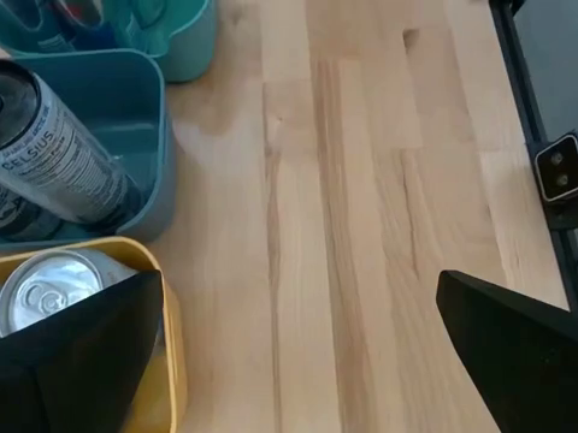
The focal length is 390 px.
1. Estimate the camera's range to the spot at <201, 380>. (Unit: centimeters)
29.0
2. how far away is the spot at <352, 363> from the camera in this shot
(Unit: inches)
11.6
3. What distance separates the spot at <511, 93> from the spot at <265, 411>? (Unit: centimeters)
35.2
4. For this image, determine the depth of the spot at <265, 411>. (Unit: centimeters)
28.4
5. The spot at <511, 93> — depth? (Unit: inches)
14.5
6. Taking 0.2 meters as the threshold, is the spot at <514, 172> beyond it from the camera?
Yes.
